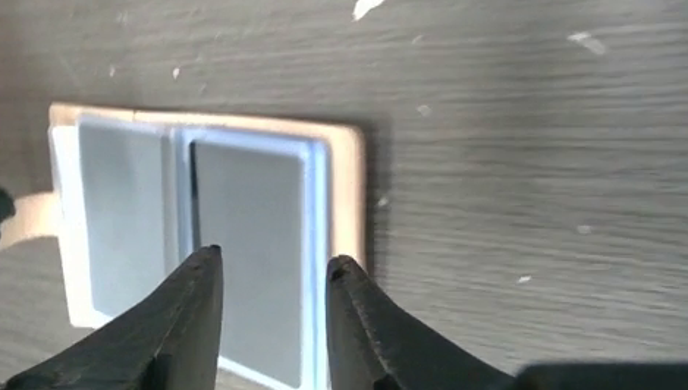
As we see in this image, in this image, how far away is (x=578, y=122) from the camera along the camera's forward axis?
0.583 ft

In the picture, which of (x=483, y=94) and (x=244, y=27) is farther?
(x=244, y=27)

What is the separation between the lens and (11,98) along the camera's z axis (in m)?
0.284

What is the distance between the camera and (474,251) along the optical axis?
7.87 inches

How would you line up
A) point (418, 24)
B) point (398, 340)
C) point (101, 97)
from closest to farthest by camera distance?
point (398, 340), point (418, 24), point (101, 97)

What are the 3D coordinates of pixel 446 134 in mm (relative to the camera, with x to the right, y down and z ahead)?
(30, -18, 195)

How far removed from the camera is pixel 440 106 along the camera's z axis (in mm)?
194

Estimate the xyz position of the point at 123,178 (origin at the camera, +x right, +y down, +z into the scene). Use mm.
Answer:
(-89, -7, 250)

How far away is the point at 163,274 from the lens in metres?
0.251

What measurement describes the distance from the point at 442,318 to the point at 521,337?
2.5 cm

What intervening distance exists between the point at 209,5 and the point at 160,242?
9.4 cm

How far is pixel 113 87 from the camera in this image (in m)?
0.253

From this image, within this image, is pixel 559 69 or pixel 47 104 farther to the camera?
pixel 47 104

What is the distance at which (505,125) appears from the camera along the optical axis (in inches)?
7.35

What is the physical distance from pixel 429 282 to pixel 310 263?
39 millimetres

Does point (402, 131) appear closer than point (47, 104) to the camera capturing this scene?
Yes

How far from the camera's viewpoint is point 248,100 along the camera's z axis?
0.224 metres

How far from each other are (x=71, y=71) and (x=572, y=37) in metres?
0.199

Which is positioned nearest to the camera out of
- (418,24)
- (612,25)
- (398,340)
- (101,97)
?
(398,340)

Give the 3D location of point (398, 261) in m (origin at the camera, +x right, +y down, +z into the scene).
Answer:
(0.017, 0.022, 0.213)

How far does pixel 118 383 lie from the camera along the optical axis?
0.233 ft

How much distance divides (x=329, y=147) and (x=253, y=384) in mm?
112

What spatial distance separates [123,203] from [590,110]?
0.575 feet
